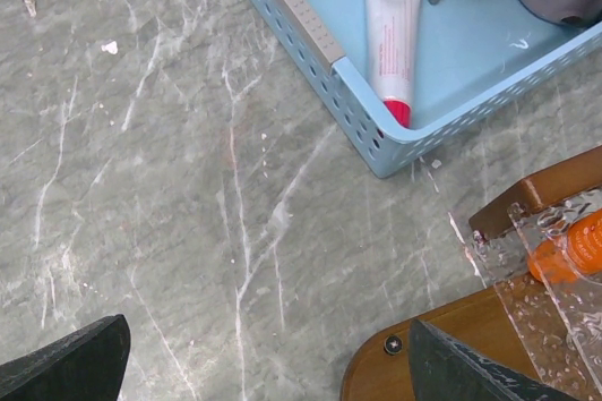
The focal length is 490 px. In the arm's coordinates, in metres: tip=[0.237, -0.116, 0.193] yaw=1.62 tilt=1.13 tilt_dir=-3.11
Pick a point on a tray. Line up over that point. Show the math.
Tray: at (492, 51)
Going straight down, the gripper lands at: (264, 363)
Gap right in the picture ≈ 0.171 m
Gap up in the picture ≈ 0.238 m
Picture right, in the arm's axes = (cos(yaw), sin(yaw)) = (cos(1.62), sin(1.62)) = (-0.049, 0.999)
Picture up, in the arm's axes = (-sin(yaw), cos(yaw)) = (-0.999, -0.049)
Move = gap right × picture right + gap up × picture up = 0.171 × (-0.049, 0.999) + 0.238 × (-0.999, -0.049) = (-0.246, 0.159) m
New position = tip + move = (0.237, -0.116) + (-0.246, 0.159) = (-0.009, 0.043) m
Length of the move = √((-0.246)² + 0.159²) = 0.293 m
Lined up to begin with (within 0.02 m)? 0.293 ≥ 0.02, so no
